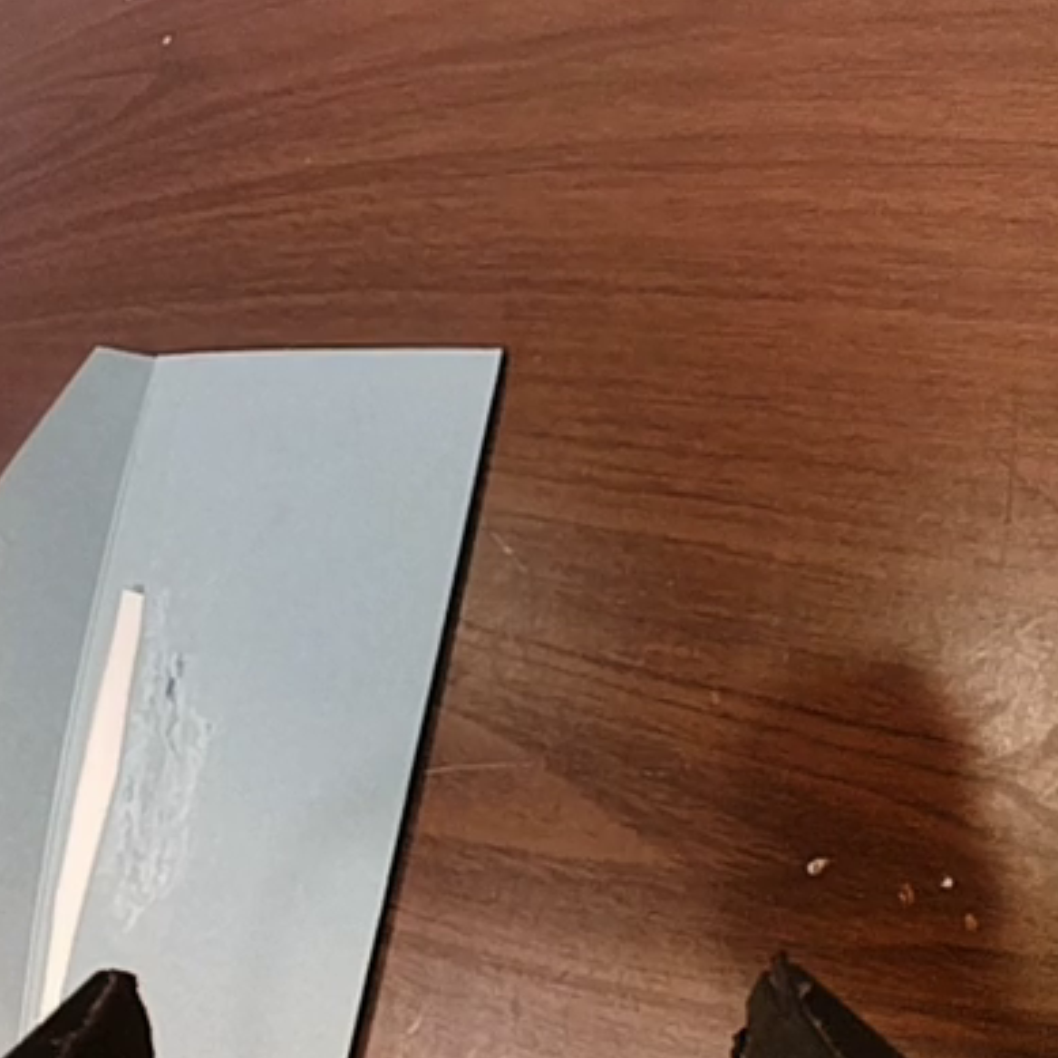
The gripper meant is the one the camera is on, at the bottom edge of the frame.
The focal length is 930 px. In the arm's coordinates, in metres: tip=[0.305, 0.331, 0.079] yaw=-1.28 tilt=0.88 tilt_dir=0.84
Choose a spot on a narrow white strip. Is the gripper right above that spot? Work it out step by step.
Narrow white strip: at (101, 760)
Spot straight below the gripper: (653, 945)
Gap right in the picture ~ -0.139 m
Gap up in the picture ~ 0.038 m
Picture right, in the arm's axes = (cos(yaw), sin(yaw)) = (cos(-1.28), sin(-1.28)) = (0.287, -0.958)
Picture up, in the arm's axes = (-sin(yaw), cos(yaw)) = (0.958, 0.287)
Move = gap right * picture right + gap up * picture up = -0.139 * (0.287, -0.958) + 0.038 * (0.958, 0.287) = (-0.003, 0.144) m
Target = tip + move = (0.305, 0.331) + (-0.003, 0.144) = (0.302, 0.475) m
Distance to move = sqrt((-0.003)**2 + 0.144**2) = 0.144 m
Lined up (within 0.02 m)? 0.144 >= 0.02, so no
